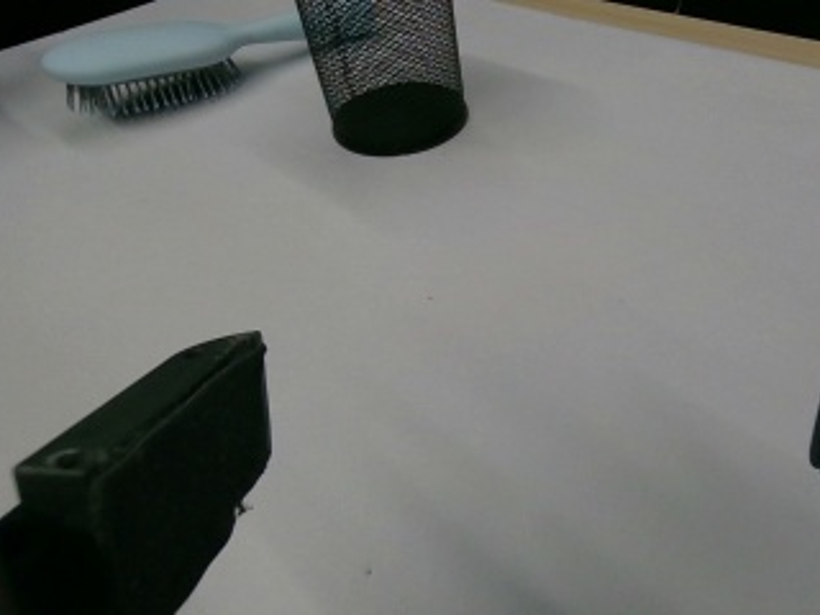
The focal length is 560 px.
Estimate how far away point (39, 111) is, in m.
0.408
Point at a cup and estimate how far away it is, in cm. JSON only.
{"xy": [380, 42], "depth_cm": 27.7}
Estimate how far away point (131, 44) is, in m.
0.364
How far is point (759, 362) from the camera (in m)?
0.195
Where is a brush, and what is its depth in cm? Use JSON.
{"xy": [134, 70], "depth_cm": 35.1}
